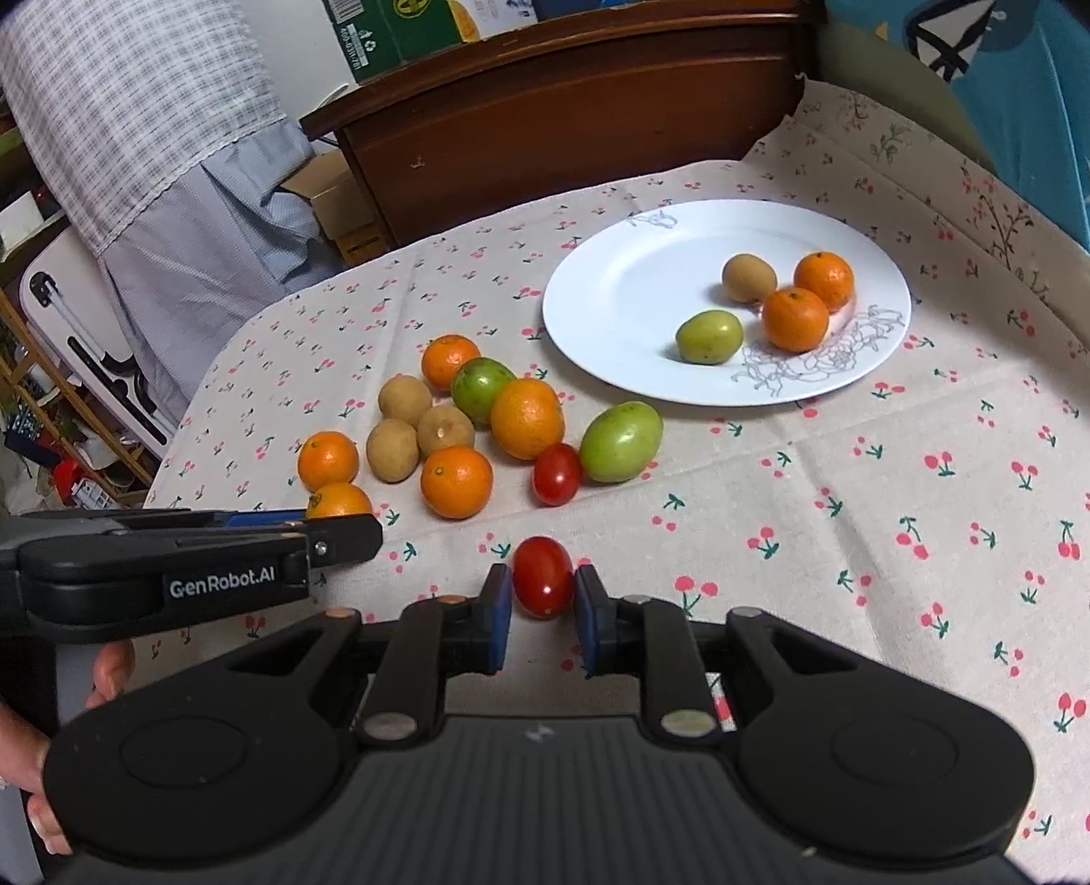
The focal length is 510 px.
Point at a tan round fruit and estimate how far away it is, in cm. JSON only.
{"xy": [392, 444], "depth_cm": 22.6}
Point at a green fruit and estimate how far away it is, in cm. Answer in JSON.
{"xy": [622, 440], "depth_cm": 18.5}
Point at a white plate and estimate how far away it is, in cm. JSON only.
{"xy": [618, 299], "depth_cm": 27.5}
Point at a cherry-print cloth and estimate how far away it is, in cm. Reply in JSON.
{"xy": [910, 515], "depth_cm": 14.6}
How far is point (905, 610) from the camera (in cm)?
12.5
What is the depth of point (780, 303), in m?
0.20
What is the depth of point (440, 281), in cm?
36.2
